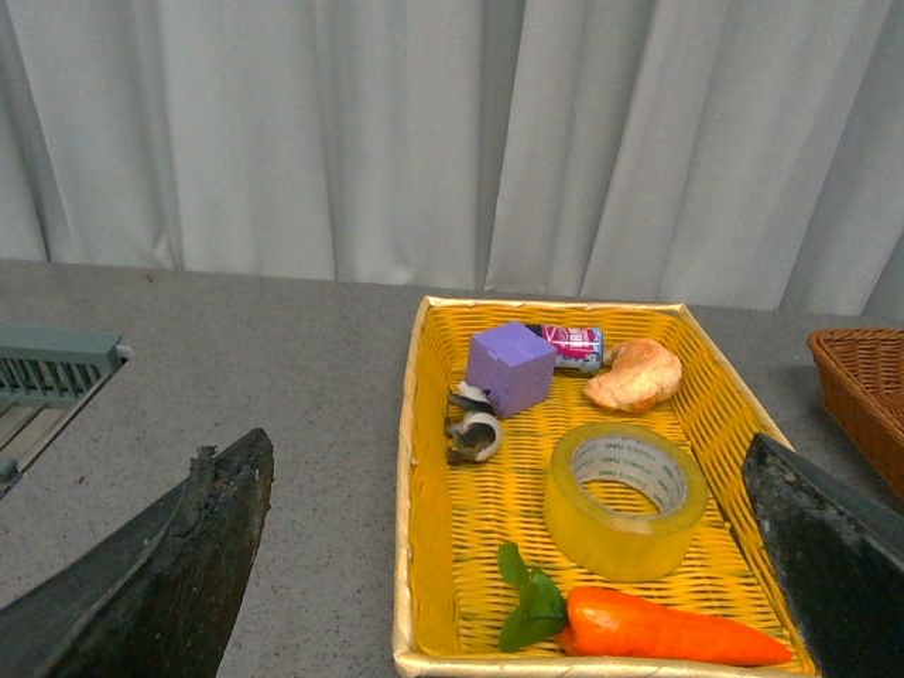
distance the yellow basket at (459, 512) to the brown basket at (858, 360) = 46.6 cm.
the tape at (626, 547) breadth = 10.0 cm.
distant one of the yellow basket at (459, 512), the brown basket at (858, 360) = The brown basket.
